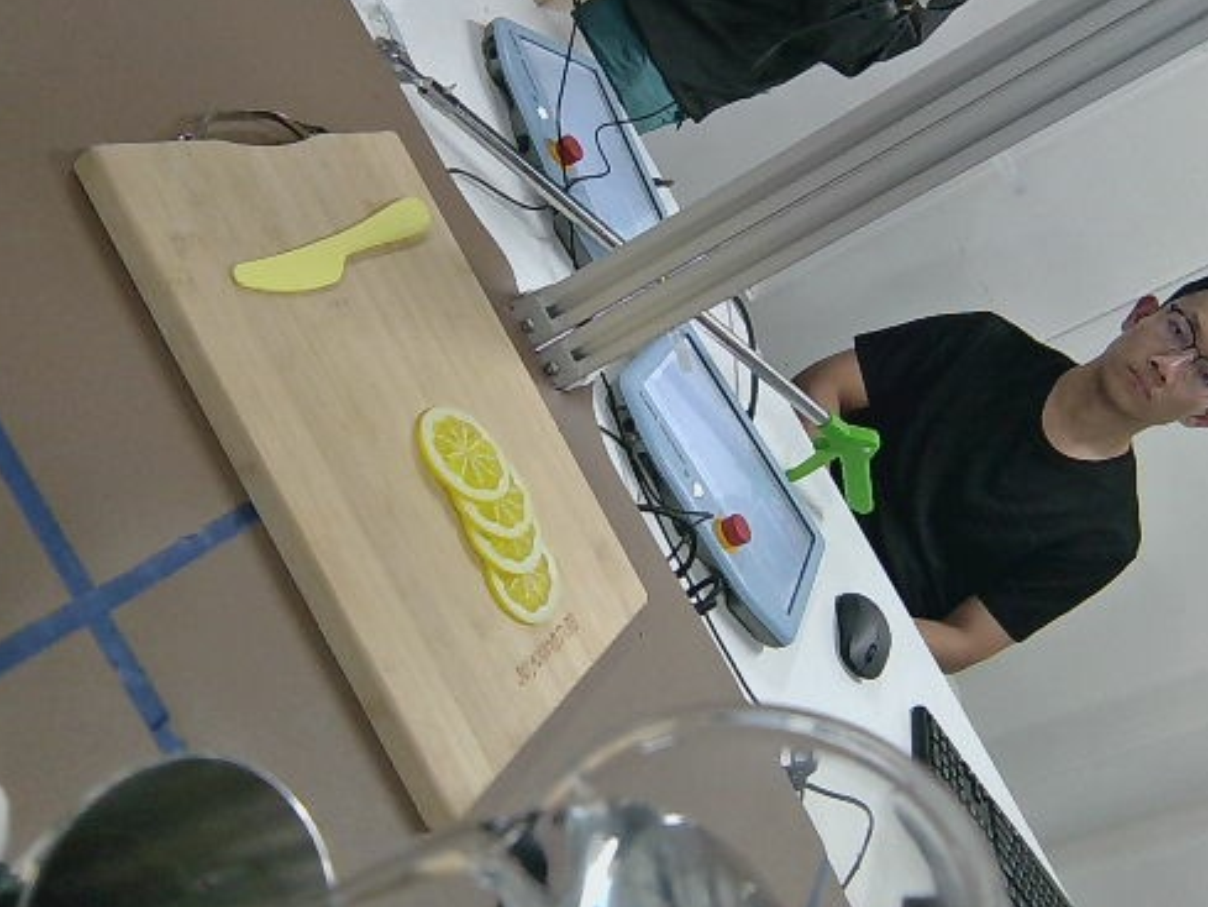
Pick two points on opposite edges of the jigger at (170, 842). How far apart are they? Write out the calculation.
Actual size ≈ 5.1 cm
Edges: (53, 842), (322, 842)
Size in pixels = 322 − 53 = 269 px
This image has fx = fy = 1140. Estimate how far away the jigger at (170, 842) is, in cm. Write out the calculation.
Depth = focal length × actual size ÷ size in pixels = 1140 × 5.1 ÷ 269 = 21.6 cm
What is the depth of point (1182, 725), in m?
2.563
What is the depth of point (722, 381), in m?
1.208
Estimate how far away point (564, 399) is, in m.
0.742
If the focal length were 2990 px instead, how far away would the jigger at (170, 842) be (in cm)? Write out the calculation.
Depth = focal length × actual size ÷ size in pixels = 2990 × 5.1 ÷ 269 = 56.7 cm
